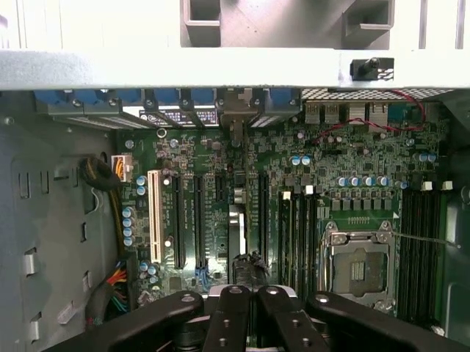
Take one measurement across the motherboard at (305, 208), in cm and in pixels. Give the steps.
True span ≈ 31.1 cm
Edge pixels: (124, 207), (439, 210)
Span in the image = √((439 - 124)² + (210 - 207)²) = 315 px
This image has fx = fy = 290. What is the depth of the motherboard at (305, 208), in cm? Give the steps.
Distance from the camera = focal length × true span / span in the image = 290 × 31.1 / 315 = 28.6 cm
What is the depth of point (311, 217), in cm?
28.3
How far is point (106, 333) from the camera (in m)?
0.08
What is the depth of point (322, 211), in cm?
28.5
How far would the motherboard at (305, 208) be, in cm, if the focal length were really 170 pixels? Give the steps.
Distance from the camera = focal length × true span / span in the image = 170 × 31.1 / 315 = 16.8 cm
